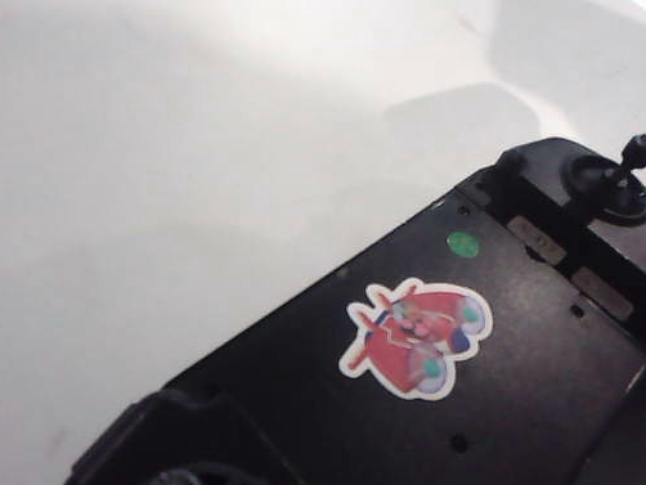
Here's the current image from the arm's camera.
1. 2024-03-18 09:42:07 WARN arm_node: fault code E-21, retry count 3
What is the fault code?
E-21
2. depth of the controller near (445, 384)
0.150 meters
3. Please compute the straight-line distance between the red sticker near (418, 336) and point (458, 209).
0.055 meters
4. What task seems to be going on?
The camera seems to be viewing a black device up close, with no clear handling under way.
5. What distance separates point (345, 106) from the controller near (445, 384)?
0.140 meters
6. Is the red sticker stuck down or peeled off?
The red sticker is stuck down.
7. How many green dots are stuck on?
There is one green dot stuck on.
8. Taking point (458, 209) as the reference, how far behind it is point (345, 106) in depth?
0.058 meters
